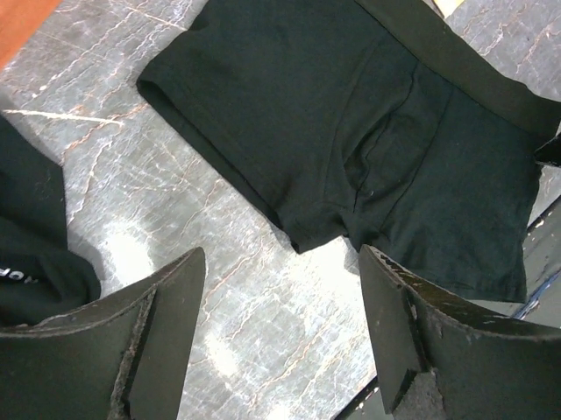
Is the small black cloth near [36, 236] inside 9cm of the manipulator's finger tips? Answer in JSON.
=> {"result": false}
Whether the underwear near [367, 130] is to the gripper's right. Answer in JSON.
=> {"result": true}
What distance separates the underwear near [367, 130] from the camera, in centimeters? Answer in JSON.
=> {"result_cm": 28.4}
